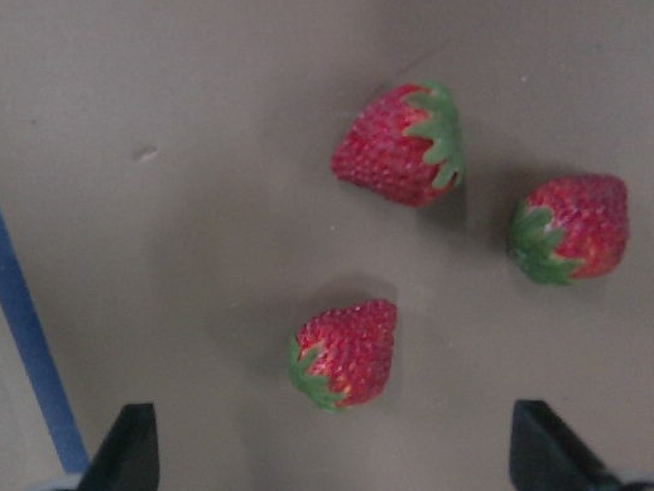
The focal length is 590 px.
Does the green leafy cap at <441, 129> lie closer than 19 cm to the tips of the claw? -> Yes
